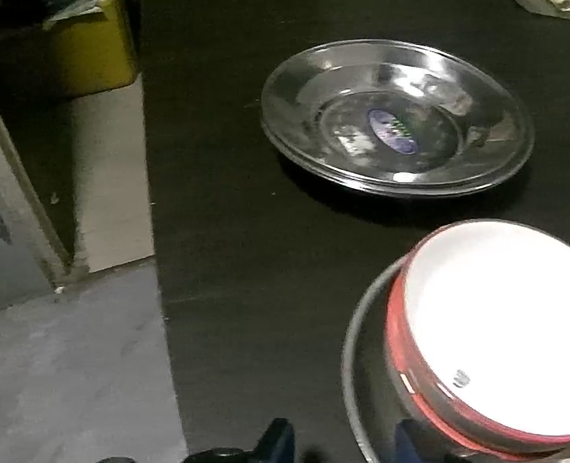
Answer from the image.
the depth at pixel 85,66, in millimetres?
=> 1677 mm.
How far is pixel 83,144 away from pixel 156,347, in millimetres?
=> 860 mm.
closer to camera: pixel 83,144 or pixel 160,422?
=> Pixel 160,422.
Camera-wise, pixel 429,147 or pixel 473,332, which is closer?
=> Pixel 473,332.
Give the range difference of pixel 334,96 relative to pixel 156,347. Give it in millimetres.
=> -763 mm.
